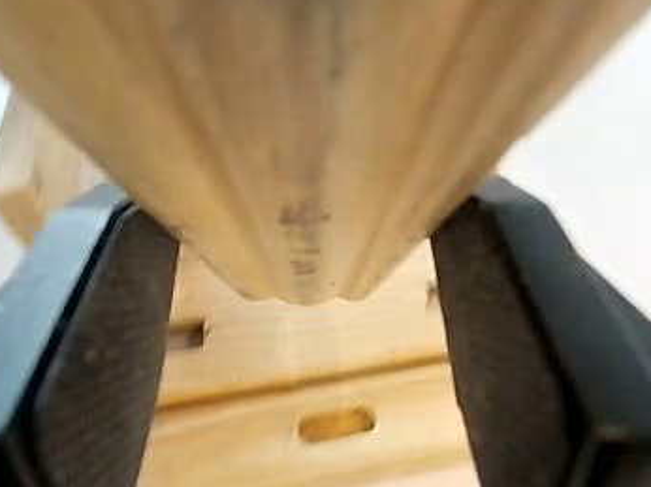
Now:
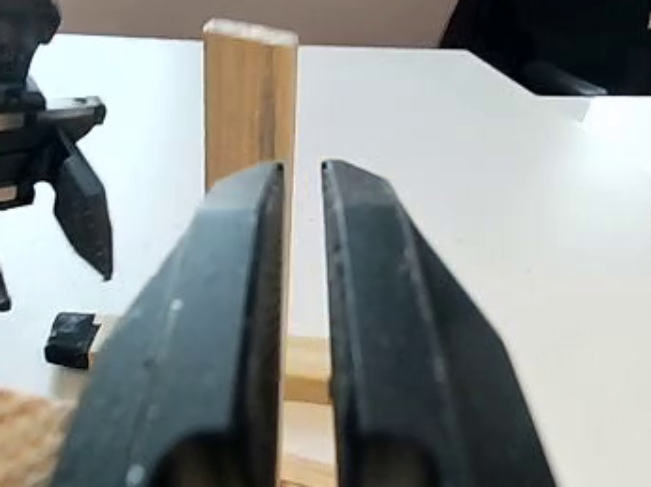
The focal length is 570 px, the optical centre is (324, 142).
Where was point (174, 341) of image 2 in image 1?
on the gripper
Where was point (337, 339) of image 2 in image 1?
on the gripper
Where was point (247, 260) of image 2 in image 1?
on the gripper
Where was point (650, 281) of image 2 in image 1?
out of view
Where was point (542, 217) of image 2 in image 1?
out of view
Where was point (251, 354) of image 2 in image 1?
on the gripper
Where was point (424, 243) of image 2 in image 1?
on the gripper
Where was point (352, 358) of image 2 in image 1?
on the gripper
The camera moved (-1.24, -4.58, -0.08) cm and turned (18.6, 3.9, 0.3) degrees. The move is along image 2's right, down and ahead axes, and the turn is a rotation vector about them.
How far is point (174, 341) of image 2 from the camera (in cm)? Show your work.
Same point in image 1: it moves with the camera, so can't triangulate
Depth by eye ≈ 6.3 cm
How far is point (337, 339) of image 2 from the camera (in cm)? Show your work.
Same point in image 1: it moves with the camera, so can't triangulate
Depth by eye ≈ 6.3 cm
